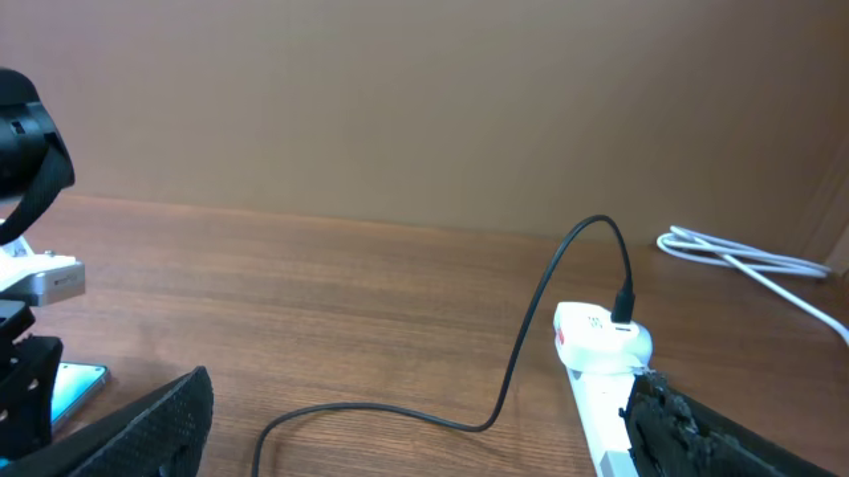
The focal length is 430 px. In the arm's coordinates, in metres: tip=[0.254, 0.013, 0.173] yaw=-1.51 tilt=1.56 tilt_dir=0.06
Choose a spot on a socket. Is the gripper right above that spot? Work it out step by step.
Socket: pixel (604, 347)
Going straight down, the gripper lands: below the picture
Offset right in the picture ≈ 0.151 m
Offset up in the picture ≈ 0.191 m
Picture right, in the arm's axes = (cos(yaw), sin(yaw)) = (cos(-1.51), sin(-1.51)) = (0.061, -0.998)
Picture up, in the arm's axes = (-sin(yaw), cos(yaw)) = (0.998, 0.061)
Move = offset right × picture right + offset up × picture up = 0.151 × (0.061, -0.998) + 0.191 × (0.998, 0.061) = (0.200, -0.139) m
Goal = tip + move = (0.254, 0.013) + (0.200, -0.139) = (0.454, -0.126) m
Length of the move = √(0.200² + (-0.139)²) = 0.244 m
Lined up (within 0.02 m)? 0.244 ≥ 0.02, so no
